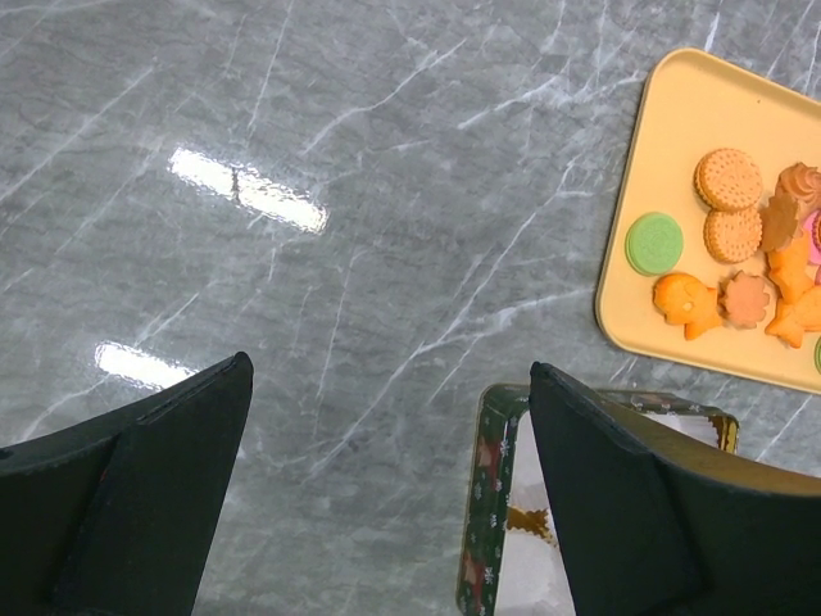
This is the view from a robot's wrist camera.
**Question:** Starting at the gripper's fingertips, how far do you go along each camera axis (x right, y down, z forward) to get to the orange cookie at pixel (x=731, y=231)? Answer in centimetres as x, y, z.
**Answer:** [25.0, -7.8, 22.6]

